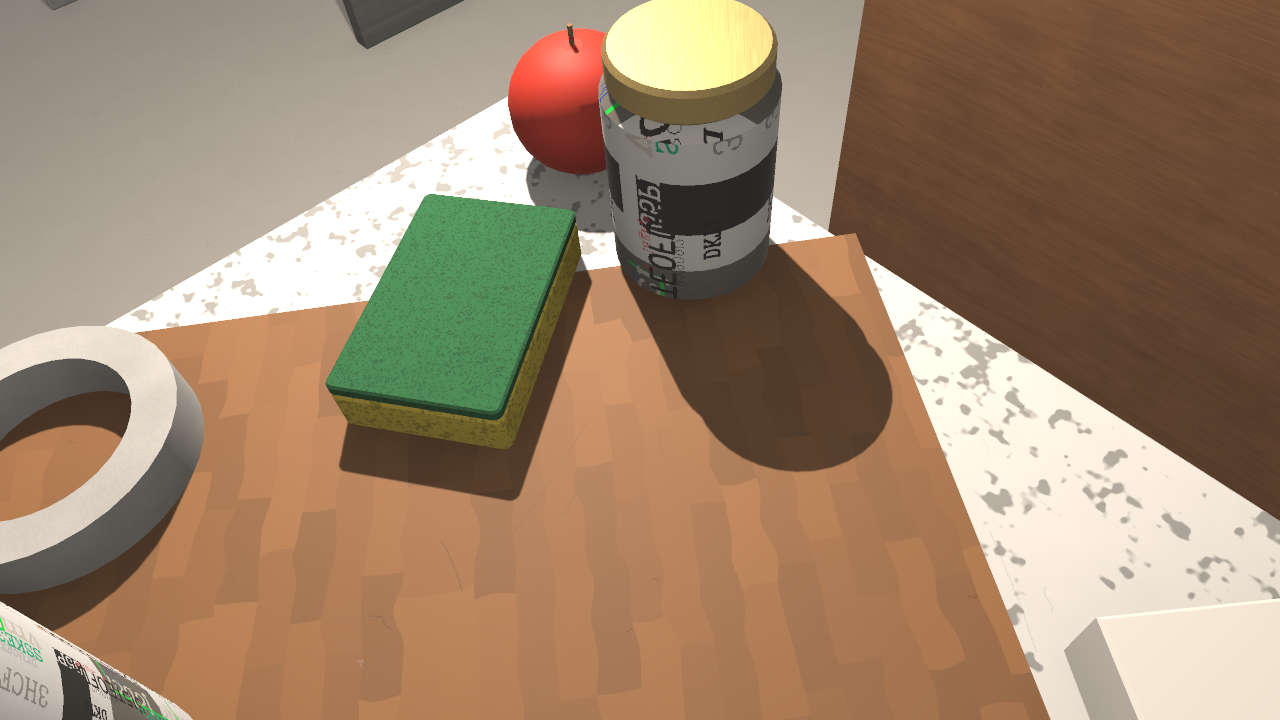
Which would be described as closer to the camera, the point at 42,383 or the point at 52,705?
the point at 52,705

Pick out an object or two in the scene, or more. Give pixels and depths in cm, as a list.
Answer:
- jar [690, 143]: 32.0 cm

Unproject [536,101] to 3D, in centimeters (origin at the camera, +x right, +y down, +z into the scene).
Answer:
(-4.9, -12.1, 40.8)

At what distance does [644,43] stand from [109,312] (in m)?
1.40

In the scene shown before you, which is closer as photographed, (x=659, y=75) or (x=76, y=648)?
(x=76, y=648)

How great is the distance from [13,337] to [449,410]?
4.637ft

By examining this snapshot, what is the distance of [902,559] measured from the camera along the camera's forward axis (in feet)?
1.04

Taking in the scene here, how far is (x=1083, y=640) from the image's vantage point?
27.9 centimetres

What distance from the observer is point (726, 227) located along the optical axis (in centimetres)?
35.8

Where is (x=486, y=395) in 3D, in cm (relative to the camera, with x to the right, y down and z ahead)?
(-6.0, 1.4, 33.7)

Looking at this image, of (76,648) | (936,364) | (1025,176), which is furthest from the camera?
(1025,176)

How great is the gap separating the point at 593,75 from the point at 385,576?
239mm

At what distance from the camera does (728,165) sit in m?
0.33

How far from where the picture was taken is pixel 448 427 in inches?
13.71

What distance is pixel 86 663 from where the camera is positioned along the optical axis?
23.8 centimetres

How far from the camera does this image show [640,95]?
1.027 ft

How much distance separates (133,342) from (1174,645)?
403 mm

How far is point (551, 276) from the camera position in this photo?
14.72 inches
